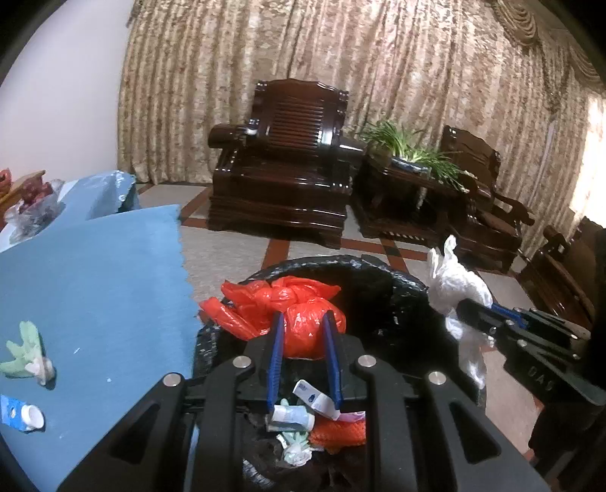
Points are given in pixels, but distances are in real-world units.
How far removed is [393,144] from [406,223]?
0.570 m

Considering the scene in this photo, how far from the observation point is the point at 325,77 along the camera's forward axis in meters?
1.421

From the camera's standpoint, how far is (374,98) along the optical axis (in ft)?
4.747

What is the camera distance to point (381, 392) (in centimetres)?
5.9

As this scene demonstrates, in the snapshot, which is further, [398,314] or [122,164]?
[122,164]

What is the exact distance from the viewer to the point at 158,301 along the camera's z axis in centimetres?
26.9

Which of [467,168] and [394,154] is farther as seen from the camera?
[467,168]

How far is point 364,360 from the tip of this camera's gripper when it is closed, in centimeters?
5.9

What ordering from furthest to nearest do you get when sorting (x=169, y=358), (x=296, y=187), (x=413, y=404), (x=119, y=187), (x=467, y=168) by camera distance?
(x=467, y=168), (x=296, y=187), (x=119, y=187), (x=169, y=358), (x=413, y=404)

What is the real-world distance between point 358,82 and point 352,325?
74.21 inches

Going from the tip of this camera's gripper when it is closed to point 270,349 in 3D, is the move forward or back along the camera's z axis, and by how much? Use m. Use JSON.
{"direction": "back", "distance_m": 0.044}

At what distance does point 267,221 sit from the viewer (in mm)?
1275

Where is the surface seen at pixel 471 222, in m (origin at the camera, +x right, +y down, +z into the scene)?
(1.124, -0.233, 1.246)

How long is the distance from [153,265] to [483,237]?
1.824 meters

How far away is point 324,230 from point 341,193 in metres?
0.233

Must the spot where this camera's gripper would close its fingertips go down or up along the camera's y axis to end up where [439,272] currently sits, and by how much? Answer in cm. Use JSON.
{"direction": "up", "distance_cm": 2.3}

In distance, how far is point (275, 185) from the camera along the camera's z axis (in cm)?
117.6

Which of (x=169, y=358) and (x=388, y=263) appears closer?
(x=169, y=358)

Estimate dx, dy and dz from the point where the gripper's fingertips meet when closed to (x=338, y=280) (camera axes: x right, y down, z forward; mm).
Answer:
(51, -1, 207)

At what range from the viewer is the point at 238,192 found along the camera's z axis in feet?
3.939

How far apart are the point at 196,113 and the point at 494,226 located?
2.568m

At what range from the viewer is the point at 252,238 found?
131.9 cm

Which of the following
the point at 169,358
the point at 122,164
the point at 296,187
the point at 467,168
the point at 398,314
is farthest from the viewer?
the point at 122,164

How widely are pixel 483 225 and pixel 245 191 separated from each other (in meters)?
1.573

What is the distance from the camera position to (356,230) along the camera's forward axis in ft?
5.200

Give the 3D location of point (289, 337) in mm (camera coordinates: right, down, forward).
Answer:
(-8, 44, 123)

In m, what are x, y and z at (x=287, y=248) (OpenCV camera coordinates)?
(-0.087, -0.048, 1.285)
